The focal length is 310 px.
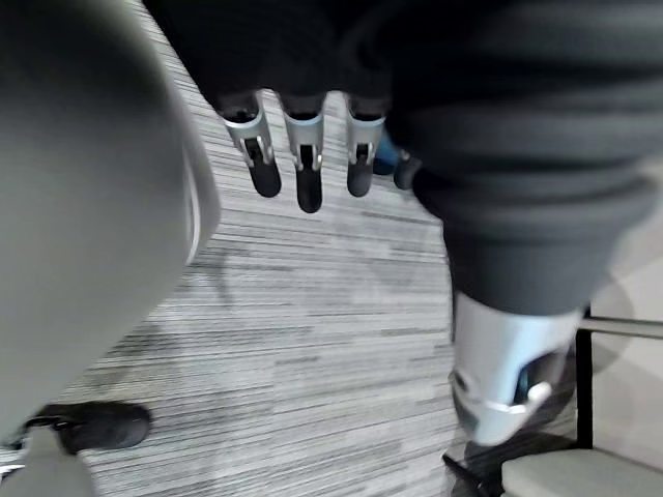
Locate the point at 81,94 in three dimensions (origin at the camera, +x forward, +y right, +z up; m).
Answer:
(0.100, -0.083, 0.052)

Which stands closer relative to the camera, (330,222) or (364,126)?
(364,126)

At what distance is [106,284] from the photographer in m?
0.122

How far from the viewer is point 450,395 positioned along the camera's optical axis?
2.686ft

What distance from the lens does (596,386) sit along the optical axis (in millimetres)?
981

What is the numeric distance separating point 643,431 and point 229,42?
1281 mm

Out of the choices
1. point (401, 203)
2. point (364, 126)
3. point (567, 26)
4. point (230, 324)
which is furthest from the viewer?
point (401, 203)

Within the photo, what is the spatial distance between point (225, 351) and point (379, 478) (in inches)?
18.27

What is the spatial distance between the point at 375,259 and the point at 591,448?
93.9 cm

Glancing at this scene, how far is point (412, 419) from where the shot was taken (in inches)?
29.85

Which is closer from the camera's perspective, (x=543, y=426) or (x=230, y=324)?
(x=230, y=324)

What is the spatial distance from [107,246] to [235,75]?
0.086 metres

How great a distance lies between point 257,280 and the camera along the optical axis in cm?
59.8

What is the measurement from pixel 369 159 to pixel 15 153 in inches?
5.24

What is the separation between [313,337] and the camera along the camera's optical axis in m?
0.647

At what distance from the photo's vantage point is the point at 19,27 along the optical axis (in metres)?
0.084

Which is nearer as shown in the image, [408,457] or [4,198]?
[4,198]

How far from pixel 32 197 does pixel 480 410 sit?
0.136 meters

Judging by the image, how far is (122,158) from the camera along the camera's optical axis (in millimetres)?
117

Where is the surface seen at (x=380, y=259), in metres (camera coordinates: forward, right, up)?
(0.740, 0.094, -0.005)

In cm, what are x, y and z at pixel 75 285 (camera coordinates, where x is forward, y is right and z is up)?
(10.9, -9.2, -1.0)

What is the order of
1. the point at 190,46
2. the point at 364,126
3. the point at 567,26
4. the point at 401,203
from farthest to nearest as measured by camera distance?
the point at 401,203
the point at 364,126
the point at 190,46
the point at 567,26

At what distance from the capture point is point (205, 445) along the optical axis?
54.0 centimetres
